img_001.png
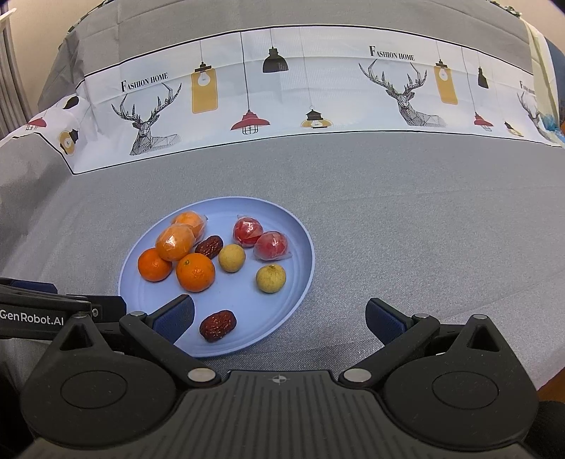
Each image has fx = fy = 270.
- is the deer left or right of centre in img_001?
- left
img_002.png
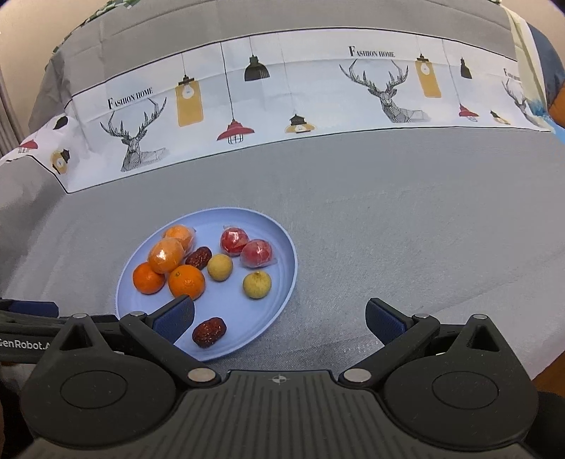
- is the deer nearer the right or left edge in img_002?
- right
